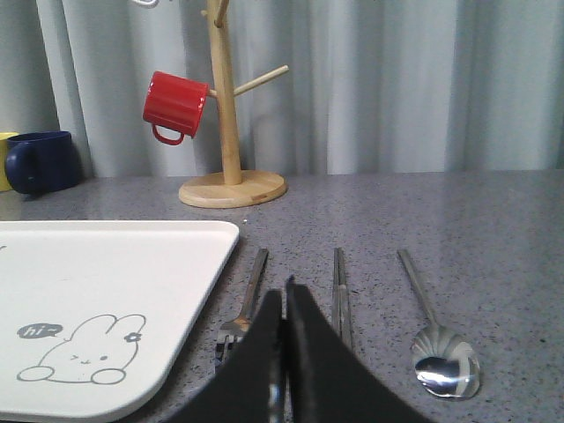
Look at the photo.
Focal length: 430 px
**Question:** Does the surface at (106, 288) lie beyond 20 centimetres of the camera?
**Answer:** yes

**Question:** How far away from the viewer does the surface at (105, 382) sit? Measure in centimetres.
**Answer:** approximately 25.5 centimetres

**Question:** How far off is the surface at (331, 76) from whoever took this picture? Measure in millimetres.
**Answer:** approximately 631 millimetres

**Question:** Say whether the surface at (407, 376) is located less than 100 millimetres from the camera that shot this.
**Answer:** no

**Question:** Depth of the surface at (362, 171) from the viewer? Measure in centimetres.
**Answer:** approximately 67.1 centimetres

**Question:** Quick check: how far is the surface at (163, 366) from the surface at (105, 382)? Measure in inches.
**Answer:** approximately 1.5 inches

